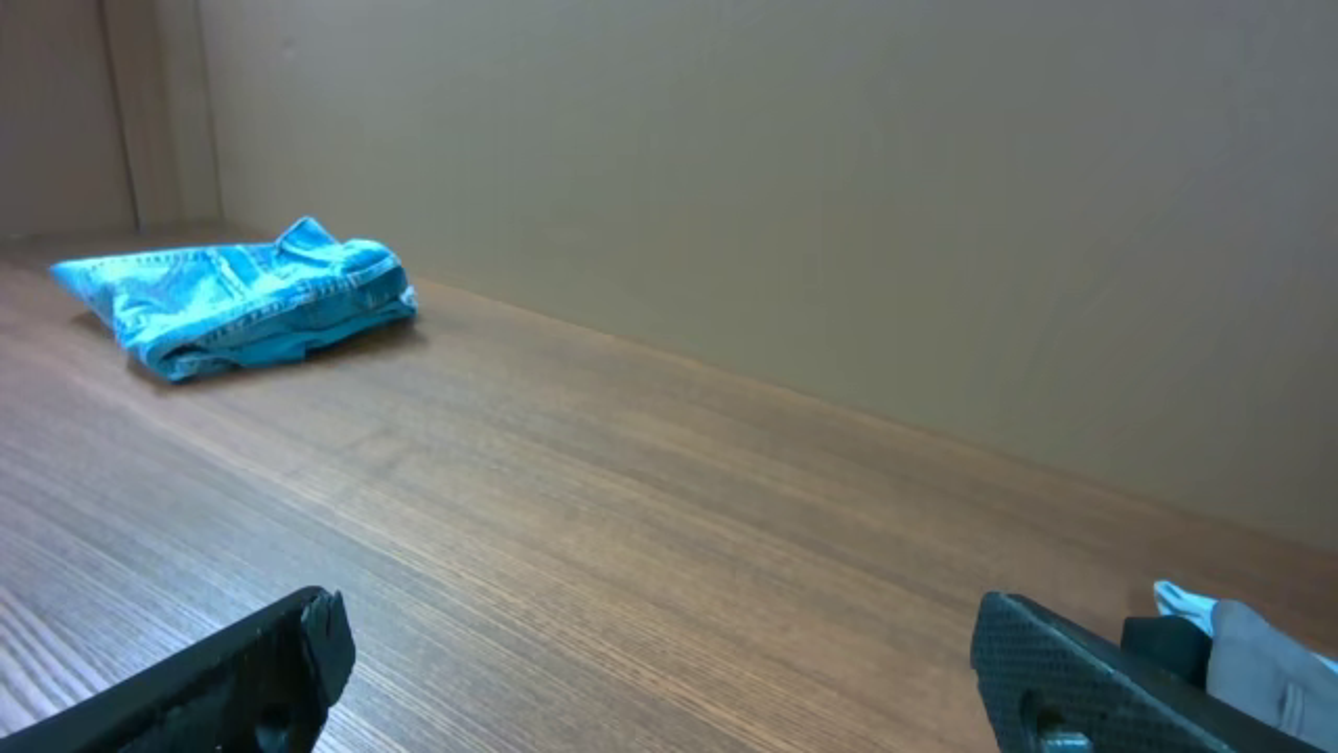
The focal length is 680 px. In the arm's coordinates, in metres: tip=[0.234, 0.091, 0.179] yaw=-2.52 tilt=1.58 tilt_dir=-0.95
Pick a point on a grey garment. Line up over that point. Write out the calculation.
Grey garment: at (1270, 678)
Going straight down, the gripper lands: below the picture
Error right in the picture ≈ 0.297 m
Error up in the picture ≈ 0.153 m
Picture right, in the arm's axes = (cos(yaw), sin(yaw)) = (cos(-2.52), sin(-2.52)) = (-0.813, -0.582)
Picture up, in the arm's axes = (-sin(yaw), cos(yaw)) = (0.582, -0.813)
Move = error right × picture right + error up × picture up = 0.297 × (-0.813, -0.582) + 0.153 × (0.582, -0.813) = (-0.152, -0.297) m
Target = tip + move = (0.234, 0.091) + (-0.152, -0.297) = (0.082, -0.206) m
Distance to move = √((-0.152)² + (-0.297)²) = 0.334 m
Already lined up (within 0.02 m)? 0.334 ≥ 0.02, so no
